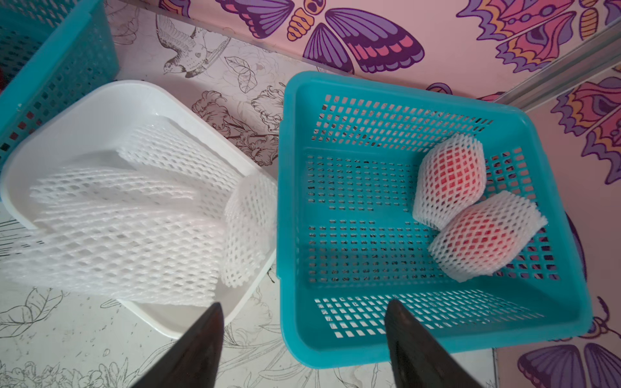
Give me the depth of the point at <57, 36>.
Around 18.9 cm
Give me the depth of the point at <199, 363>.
Around 7.5 cm
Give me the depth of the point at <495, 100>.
Around 42.1 cm
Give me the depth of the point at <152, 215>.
Around 18.8 cm
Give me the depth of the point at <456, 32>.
Around 32.6 cm
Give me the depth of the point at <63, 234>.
Around 16.3 cm
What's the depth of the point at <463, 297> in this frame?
Around 29.1 cm
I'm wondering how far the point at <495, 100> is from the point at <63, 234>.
Around 63.5 cm
